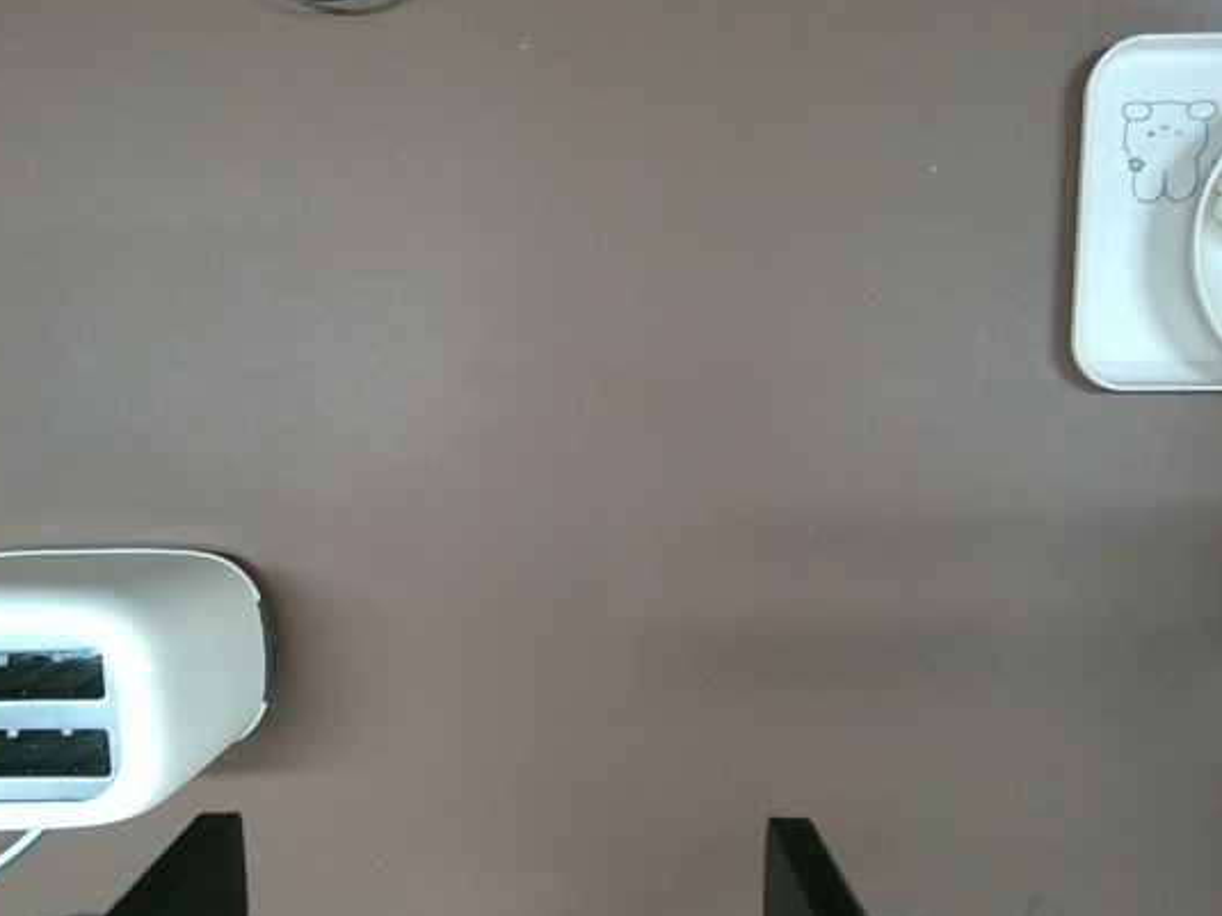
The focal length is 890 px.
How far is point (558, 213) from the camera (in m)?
0.57
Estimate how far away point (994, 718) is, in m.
0.59
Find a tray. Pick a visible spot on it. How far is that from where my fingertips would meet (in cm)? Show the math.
Where the fingertips would meet: at (504, 870), depth ≈ 16.4 cm
Tray: at (1143, 336), depth ≈ 57.0 cm
Forward = object depth − fingertip depth = 57.0 − 16.4 = 40.6 cm
Right of the fingertips ≈ 38.9 cm
Down from the fingertips ≈ -19.1 cm
Straight-line distance = √(forward² + right² + down²) = √(40.6² + 38.9² + (-19.1)²) = 59.4 cm
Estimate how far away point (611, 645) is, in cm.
59.3
